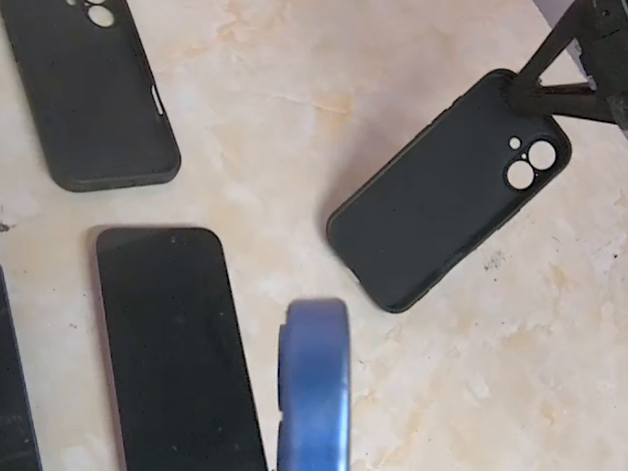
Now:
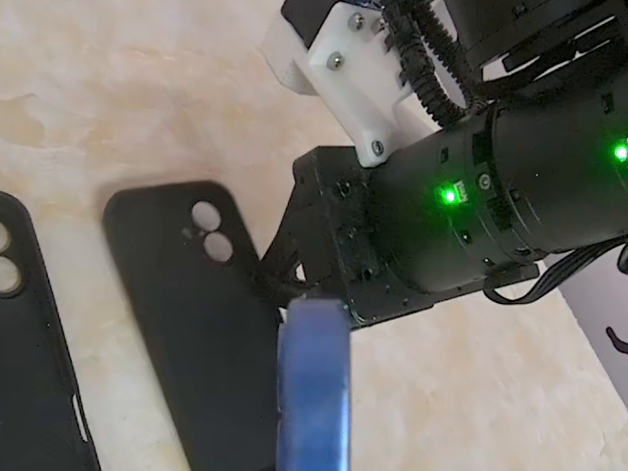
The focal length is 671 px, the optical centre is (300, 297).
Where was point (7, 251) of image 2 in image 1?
[104, 3]
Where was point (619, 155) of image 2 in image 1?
moved
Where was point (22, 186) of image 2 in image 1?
out of view
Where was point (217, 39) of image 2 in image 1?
out of view
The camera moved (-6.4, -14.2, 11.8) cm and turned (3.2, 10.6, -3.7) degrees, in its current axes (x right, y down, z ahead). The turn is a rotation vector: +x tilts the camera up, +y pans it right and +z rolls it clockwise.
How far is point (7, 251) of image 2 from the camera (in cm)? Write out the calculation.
Match in image 1: (104, 3)
Lens distortion: small, but non-square pixels can throw off triangulation
Depth by eye ≈ 28.6 cm
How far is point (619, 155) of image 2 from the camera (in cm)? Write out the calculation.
Match in image 1: it moved, so can't triangulate
Depth by eye ≈ 19.4 cm
